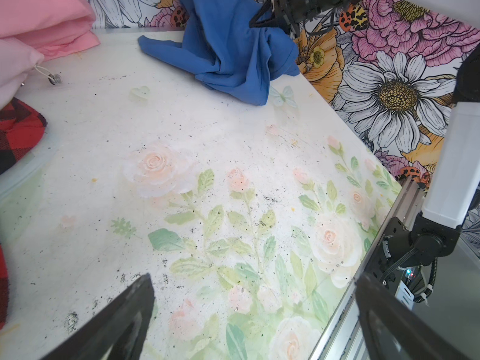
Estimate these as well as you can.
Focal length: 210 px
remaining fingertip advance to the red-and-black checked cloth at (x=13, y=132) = 0.212 m
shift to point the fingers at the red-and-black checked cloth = 0.325 m left, then 0.006 m up
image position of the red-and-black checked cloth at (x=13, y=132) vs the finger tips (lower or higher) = higher
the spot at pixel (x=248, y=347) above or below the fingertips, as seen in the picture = below
